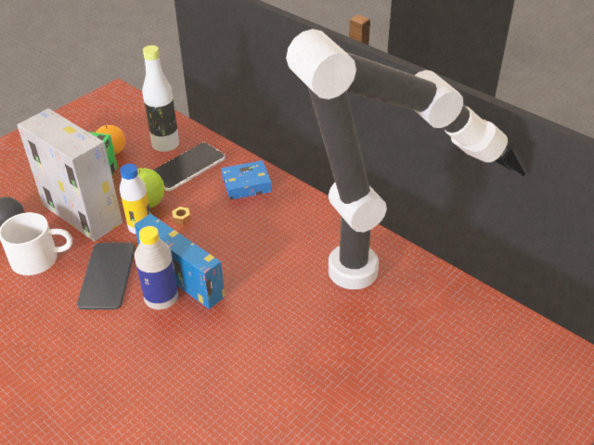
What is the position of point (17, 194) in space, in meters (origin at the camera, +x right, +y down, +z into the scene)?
(-0.567, -0.057, 1.498)

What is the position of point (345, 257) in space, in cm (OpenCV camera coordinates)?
(8.4, 6.0, 127.4)

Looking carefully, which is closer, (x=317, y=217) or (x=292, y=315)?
(x=292, y=315)

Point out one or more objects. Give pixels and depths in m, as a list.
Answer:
- nut (181, 216): 1.419 m

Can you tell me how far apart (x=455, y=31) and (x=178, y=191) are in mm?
1339

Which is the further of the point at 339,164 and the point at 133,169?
the point at 133,169

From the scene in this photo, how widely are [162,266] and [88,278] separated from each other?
7.34 inches

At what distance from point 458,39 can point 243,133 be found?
94.3cm

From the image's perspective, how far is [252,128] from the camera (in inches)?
75.32

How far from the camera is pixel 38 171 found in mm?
1390

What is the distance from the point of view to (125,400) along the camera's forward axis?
3.724 ft

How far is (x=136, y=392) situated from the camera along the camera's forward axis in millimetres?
1145

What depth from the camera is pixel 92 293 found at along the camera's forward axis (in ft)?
4.221

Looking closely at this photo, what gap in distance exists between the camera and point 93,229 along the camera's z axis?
1.376 metres

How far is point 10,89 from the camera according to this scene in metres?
3.495

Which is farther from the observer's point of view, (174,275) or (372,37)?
(372,37)

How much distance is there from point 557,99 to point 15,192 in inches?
103.59

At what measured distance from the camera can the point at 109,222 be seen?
140.1 cm
